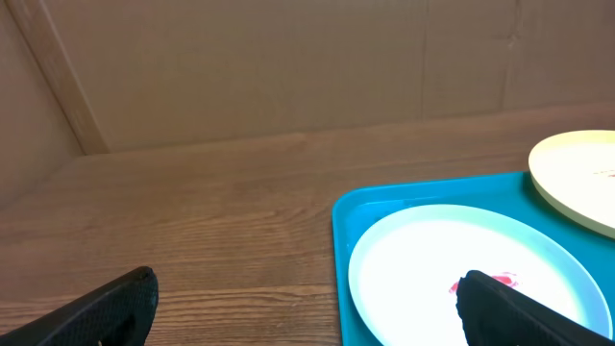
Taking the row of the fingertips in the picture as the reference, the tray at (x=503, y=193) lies above it.
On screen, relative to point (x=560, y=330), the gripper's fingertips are higher.
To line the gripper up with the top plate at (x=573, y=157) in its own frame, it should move 325 mm right and 76 mm down.
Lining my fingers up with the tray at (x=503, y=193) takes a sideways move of 232 mm right.
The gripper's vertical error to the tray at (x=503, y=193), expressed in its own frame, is 112 mm down.
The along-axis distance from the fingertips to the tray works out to 252 mm.
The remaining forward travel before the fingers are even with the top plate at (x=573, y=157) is 280 mm.
